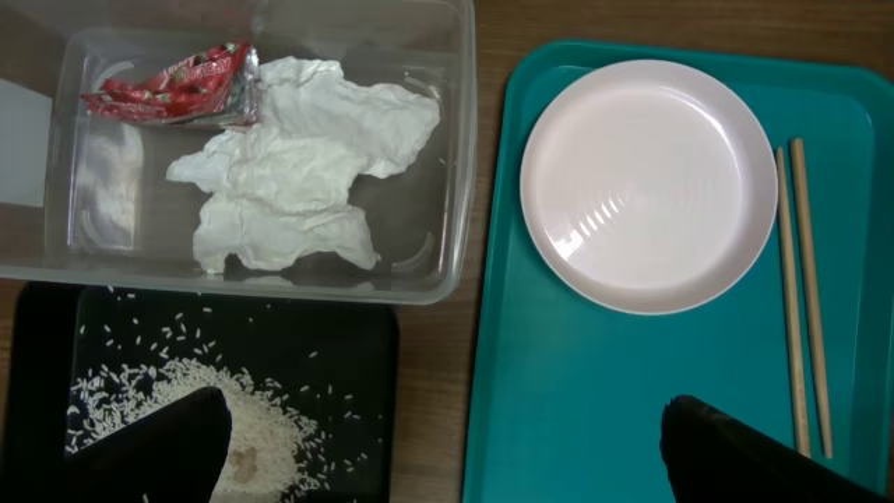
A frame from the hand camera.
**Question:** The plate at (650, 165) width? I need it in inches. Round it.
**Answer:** About 7 in.

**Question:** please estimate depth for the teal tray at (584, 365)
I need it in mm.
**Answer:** About 347 mm.

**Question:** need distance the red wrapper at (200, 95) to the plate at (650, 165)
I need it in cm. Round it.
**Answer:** About 33 cm.

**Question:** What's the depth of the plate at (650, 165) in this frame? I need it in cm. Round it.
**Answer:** About 35 cm.

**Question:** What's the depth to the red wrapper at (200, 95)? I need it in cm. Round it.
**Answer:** About 32 cm.

